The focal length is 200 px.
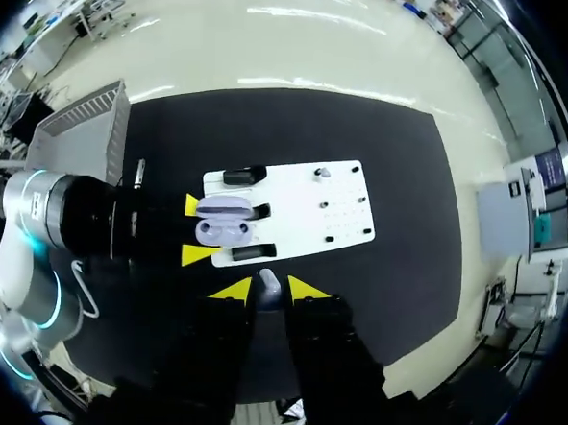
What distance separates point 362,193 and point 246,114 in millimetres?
271

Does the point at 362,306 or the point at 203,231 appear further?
the point at 362,306

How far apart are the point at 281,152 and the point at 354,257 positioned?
236mm

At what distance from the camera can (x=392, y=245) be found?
1.243 ft

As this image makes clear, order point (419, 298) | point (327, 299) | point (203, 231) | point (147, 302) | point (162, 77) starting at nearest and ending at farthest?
point (327, 299), point (203, 231), point (147, 302), point (162, 77), point (419, 298)

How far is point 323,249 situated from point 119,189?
1.014ft

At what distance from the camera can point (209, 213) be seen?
0.16m

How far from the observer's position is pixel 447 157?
47.1 centimetres

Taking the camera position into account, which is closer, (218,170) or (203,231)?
(203,231)

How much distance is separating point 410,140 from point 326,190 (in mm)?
309

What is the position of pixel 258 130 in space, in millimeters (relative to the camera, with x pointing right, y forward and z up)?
(-47, 355, 152)

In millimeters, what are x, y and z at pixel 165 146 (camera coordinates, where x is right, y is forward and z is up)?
(-219, 317, 122)

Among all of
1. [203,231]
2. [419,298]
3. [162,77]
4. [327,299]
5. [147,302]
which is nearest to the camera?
[327,299]

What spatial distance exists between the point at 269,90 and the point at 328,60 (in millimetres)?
218

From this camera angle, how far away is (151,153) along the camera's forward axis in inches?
12.19

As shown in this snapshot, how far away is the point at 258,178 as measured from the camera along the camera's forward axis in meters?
0.31

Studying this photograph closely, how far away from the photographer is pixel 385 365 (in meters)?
0.34

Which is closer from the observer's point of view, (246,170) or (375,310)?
(246,170)

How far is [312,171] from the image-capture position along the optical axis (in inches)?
14.04

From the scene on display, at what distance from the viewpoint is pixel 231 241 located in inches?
6.49

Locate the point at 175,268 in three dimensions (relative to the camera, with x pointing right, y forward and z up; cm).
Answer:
(-17.8, 29.4, -9.4)

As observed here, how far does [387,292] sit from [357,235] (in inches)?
5.93

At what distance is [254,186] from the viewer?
0.33 metres
